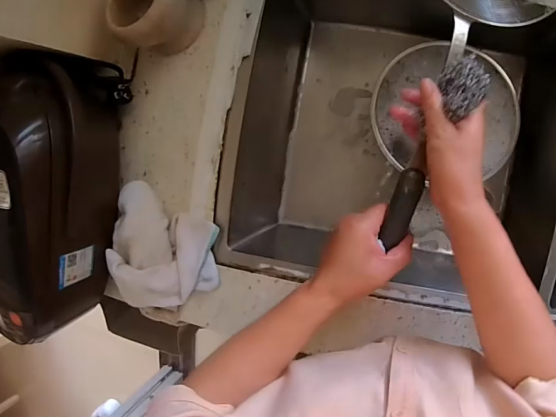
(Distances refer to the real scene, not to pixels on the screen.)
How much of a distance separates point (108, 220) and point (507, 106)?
0.597 m

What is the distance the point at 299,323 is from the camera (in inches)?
14.32

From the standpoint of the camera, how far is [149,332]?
77.9 cm

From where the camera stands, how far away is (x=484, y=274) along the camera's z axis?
11.41 inches

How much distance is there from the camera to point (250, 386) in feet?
1.147

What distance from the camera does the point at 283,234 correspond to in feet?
2.327

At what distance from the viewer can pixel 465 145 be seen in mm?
296

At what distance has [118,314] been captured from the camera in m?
0.748

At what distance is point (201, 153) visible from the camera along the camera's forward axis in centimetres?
49.4

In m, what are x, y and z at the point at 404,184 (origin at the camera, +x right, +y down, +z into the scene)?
(0.116, -0.023, 0.345)

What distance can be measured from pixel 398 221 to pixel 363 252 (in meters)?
0.045

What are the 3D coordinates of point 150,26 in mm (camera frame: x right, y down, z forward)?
(-153, -208, 393)

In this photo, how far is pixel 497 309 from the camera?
0.932 feet

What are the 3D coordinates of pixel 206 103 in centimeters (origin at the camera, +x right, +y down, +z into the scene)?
(-9.6, -13.5, 48.5)
